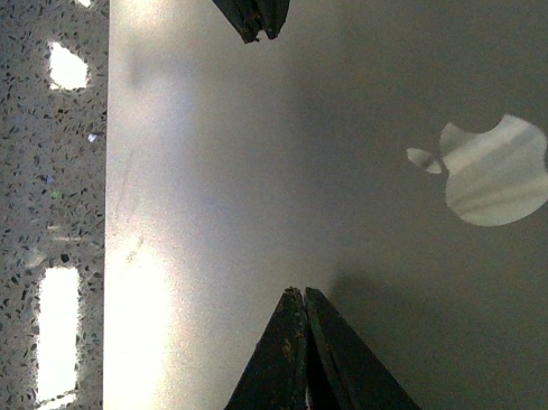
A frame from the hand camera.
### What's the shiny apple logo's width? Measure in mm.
25 mm

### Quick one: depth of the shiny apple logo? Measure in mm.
114 mm

